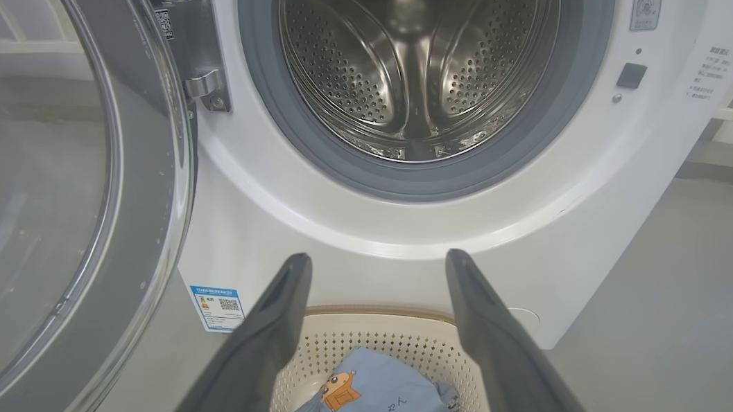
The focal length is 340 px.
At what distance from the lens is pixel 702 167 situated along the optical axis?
1.145 m

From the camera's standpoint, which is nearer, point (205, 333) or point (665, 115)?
point (665, 115)

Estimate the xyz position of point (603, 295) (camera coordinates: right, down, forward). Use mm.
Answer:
(494, 188, 681)

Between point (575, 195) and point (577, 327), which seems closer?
point (575, 195)

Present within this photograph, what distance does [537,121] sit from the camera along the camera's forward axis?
1.110 ft

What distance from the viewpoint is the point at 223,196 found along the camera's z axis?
393 mm

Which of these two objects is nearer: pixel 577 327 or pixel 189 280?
pixel 189 280

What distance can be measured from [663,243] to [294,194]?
97.3 cm

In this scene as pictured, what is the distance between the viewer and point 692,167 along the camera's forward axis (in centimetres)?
113.9

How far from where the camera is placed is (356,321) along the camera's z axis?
1.577ft

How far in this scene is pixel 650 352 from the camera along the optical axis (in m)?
0.577

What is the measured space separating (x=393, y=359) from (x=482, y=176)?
0.262 meters

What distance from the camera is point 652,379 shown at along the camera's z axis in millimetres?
534

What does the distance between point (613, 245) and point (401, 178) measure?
0.279 metres

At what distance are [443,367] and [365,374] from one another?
13.4cm

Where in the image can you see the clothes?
[373,410]

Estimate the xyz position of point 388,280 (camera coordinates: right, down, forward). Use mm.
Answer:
(30, 102, 462)

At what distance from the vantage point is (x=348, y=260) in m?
0.444
